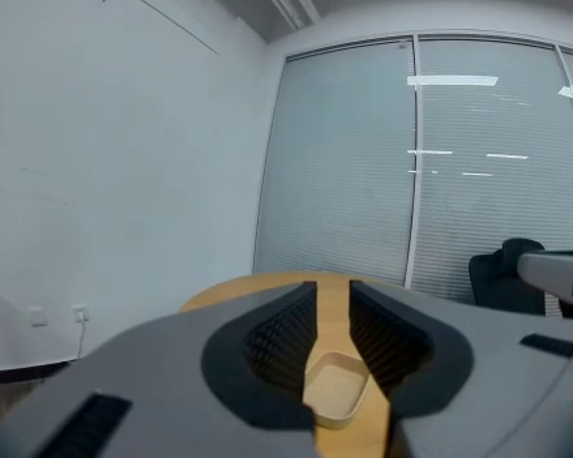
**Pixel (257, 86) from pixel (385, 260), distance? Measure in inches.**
60.3 inches

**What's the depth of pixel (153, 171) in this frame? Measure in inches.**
36.8 inches

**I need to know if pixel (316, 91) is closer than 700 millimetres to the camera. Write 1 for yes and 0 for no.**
0

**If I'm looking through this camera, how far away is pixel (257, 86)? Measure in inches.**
51.6 inches

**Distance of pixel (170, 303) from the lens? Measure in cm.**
111.1 centimetres

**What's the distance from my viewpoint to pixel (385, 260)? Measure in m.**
0.963 metres

